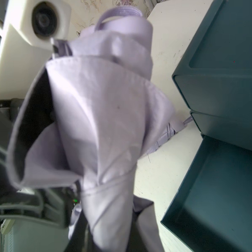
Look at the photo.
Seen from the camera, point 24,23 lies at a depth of 0.07 metres.
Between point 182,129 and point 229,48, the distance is 0.24 metres.
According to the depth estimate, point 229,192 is 0.27 metres from the camera.
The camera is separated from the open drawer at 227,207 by 0.26 metres.
